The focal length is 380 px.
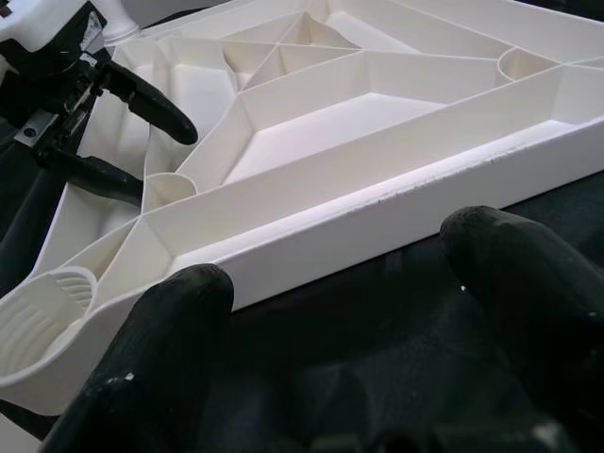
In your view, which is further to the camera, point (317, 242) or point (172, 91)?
point (172, 91)

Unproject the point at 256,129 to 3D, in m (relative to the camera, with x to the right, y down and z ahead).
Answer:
(-0.031, -0.062, 0.255)

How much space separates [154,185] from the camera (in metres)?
0.20

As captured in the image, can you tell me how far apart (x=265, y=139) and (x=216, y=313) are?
0.18 meters

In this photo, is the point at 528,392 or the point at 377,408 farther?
the point at 377,408

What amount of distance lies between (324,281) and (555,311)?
0.11 m

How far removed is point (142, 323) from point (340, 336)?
93 millimetres

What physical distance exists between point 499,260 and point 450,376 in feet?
0.23

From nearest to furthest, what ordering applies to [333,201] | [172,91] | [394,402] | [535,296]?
[535,296] → [394,402] → [333,201] → [172,91]

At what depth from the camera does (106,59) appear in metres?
0.22

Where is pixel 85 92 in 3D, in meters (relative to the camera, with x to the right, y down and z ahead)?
(-0.118, -0.070, 0.206)

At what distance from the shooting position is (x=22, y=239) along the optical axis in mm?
206

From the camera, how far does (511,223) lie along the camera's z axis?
0.261 ft

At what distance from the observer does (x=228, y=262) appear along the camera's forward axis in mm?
132

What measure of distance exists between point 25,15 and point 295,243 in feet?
0.44

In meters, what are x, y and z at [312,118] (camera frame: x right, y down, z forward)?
(0.007, -0.069, 0.252)

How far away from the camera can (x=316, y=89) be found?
9.84 inches

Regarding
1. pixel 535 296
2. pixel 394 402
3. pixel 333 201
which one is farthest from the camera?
pixel 333 201

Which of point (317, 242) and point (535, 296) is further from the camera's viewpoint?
point (317, 242)

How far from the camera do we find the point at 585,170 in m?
0.16

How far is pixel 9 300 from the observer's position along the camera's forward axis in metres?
0.14

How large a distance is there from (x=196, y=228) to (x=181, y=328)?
107 mm

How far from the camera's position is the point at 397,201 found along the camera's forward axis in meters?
0.14
